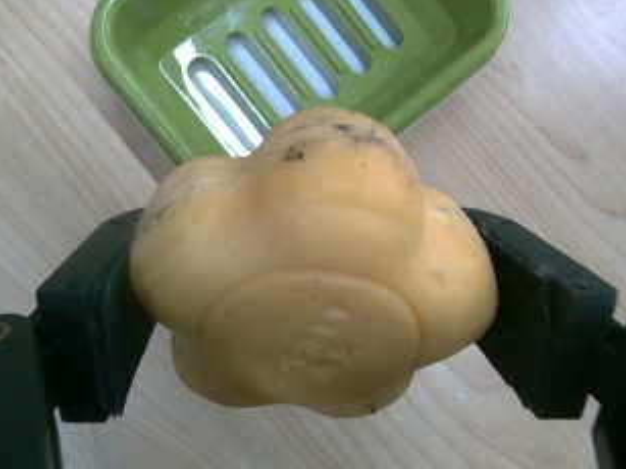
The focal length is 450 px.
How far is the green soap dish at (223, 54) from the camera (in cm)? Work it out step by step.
Actual size ≈ 12.6 cm
Opposite edges: (102, 72), (474, 72)
Size in pixels = 474 − 102 = 372 px
Distance = focal length × actual size / size in pixels = 450 × 12.6 / 372 = 15.2 cm
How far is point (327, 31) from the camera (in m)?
0.177
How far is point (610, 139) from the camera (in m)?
0.200
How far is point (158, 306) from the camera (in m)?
0.068
